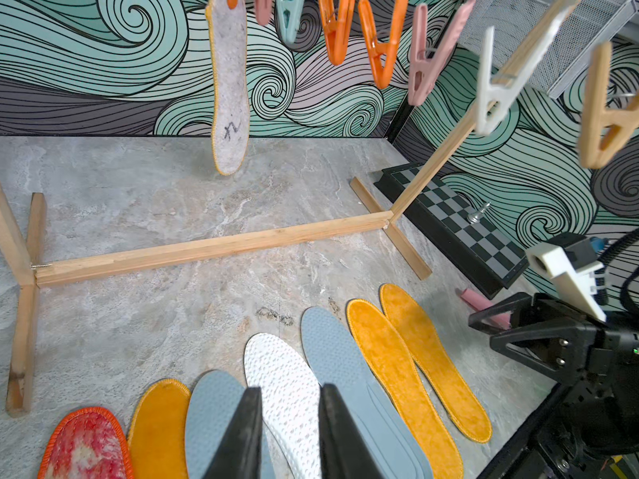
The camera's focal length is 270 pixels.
1. What's the z-distance of the surface at [357, 309] from the camera?
18 inches
2. What's the z-distance of the surface at [27, 223] from the camera?
13 inches
3. What's the z-distance of the surface at [183, 352] from the camera?
12 inches
4. What's the z-distance of the surface at [282, 165] from the camera?
25 inches
5. What's the z-distance of the surface at [443, 392] from the camera?
16 inches
